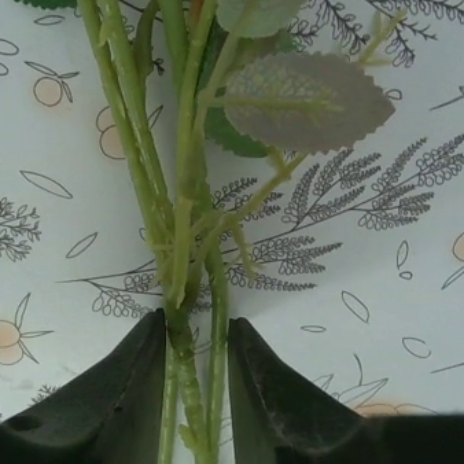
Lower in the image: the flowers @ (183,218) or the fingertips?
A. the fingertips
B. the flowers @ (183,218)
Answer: A.
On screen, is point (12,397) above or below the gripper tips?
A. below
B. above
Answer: A.
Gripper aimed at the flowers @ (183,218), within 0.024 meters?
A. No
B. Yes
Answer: A.
